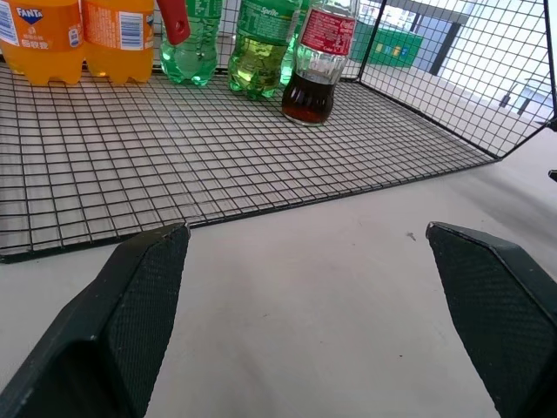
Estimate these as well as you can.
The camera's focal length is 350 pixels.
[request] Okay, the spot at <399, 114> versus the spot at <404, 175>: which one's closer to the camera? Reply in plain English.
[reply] Looking at the spot at <399, 114> and the spot at <404, 175>, the camera sits closer to the spot at <404, 175>.
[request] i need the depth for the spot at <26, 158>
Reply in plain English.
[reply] The spot at <26, 158> is at a depth of 20.0cm.
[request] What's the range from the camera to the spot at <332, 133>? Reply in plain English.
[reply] From where the picture was taken, the spot at <332, 133> is about 35.4cm away.
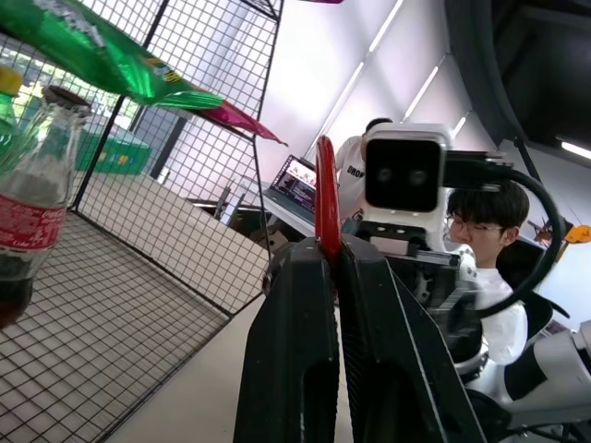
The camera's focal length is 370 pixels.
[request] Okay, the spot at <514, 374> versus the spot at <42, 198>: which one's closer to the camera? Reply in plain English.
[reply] Looking at the spot at <514, 374> and the spot at <42, 198>, the camera sits closer to the spot at <42, 198>.
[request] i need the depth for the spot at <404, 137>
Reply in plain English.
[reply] The spot at <404, 137> is at a depth of 18.8cm.
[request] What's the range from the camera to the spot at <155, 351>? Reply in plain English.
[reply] From where the picture was taken, the spot at <155, 351> is about 32.5cm away.
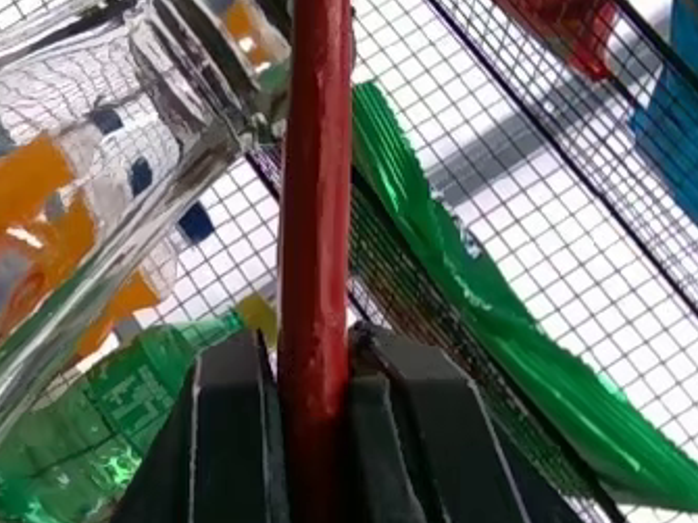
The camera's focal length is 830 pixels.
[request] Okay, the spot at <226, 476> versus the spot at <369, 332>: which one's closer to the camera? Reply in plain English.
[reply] Looking at the spot at <226, 476> and the spot at <369, 332>, the camera sits closer to the spot at <226, 476>.
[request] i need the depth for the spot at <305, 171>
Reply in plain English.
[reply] The spot at <305, 171> is at a depth of 7.9cm.
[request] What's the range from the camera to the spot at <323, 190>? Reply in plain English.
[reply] From where the picture was taken, the spot at <323, 190> is about 7.8cm away.
